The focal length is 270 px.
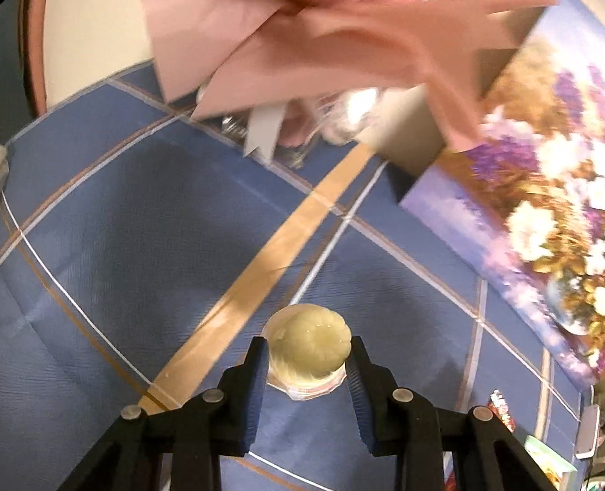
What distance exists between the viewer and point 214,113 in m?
0.15

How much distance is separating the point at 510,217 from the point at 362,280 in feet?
0.68

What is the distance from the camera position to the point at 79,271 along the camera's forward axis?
159 mm

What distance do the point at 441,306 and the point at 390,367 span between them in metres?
0.10

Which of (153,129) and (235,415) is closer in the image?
(235,415)

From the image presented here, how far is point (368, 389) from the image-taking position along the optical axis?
7.5 cm

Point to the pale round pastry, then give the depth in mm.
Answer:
(308, 347), 97 mm

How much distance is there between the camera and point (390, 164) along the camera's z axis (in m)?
0.37

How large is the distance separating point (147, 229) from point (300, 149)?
18.4 centimetres

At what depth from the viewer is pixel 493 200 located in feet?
0.85

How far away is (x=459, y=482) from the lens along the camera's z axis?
43mm

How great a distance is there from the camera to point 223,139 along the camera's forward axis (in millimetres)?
283

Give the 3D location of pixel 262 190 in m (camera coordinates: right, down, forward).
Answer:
(-0.038, -0.054, 0.260)

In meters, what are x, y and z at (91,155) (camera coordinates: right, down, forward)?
(-0.224, -0.104, 0.218)

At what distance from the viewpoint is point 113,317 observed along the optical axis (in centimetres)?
15.3

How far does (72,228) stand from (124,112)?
0.18 meters

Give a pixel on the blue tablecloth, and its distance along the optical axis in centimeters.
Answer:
(83, 281), 15.7 centimeters

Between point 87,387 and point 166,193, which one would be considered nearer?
point 87,387
